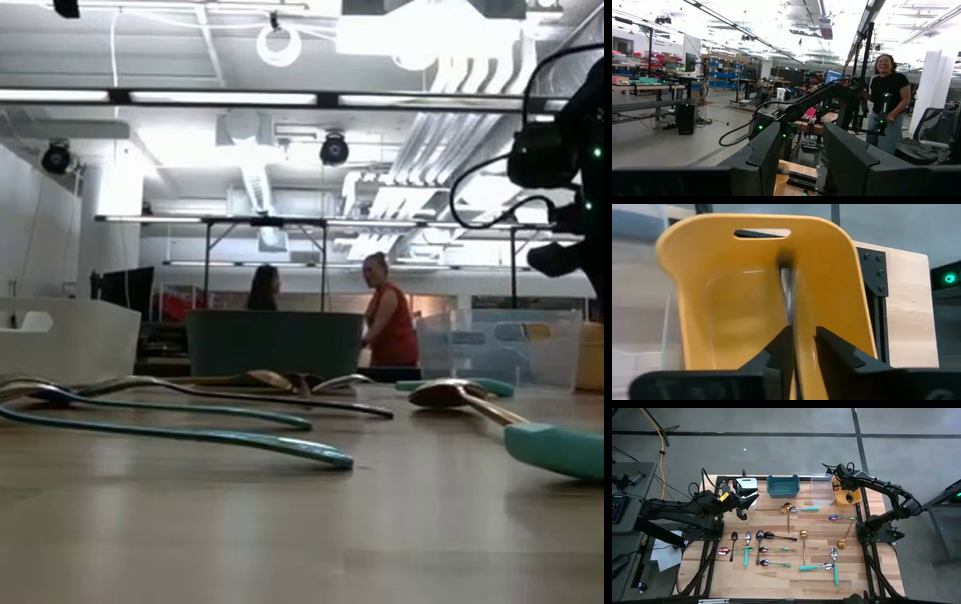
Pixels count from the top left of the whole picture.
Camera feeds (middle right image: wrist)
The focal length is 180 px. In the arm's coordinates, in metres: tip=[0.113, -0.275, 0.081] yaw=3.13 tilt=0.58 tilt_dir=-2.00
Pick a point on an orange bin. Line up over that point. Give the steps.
Orange bin: pixel (748, 285)
Where the gripper would land: (777, 331)
Offset right in the picture ~ -0.034 m
Offset up in the picture ~ 0.049 m
Picture right, in the arm's axes = (cos(yaw), sin(yaw)) = (cos(3.13), sin(3.13)) = (-1.000, 0.012)
Picture up, in the arm's axes = (-sin(yaw), cos(yaw)) = (-0.012, -1.000)
Move = offset right * picture right + offset up * picture up = -0.034 * (-1.000, 0.012) + 0.049 * (-0.012, -1.000) = (0.033, -0.049) m
Target = tip + move = (0.113, -0.275) + (0.033, -0.049) = (0.146, -0.324) m
Distance to move = sqrt(0.033**2 + (-0.049)**2) = 0.059 m
Lined up before moving (within 0.02 m)? 0.059 >= 0.02, so no
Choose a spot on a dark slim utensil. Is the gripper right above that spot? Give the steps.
Dark slim utensil: pixel (789, 290)
Where the gripper would land: (777, 331)
Offset right in the picture ~ 0.011 m
Offset up in the picture ~ 0.046 m
Picture right, in the arm's axes = (cos(yaw), sin(yaw)) = (cos(3.13), sin(3.13)) = (-1.000, 0.012)
Picture up, in the arm's axes = (-sin(yaw), cos(yaw)) = (-0.012, -1.000)
Move = offset right * picture right + offset up * picture up = 0.011 * (-1.000, 0.012) + 0.046 * (-0.012, -1.000) = (-0.012, -0.046) m
Target = tip + move = (0.113, -0.275) + (-0.012, -0.046) = (0.101, -0.321) m
Distance to move = sqrt((-0.012)**2 + (-0.046)**2) = 0.048 m
Lined up (within 0.02 m)? 0.048 >= 0.02, so no
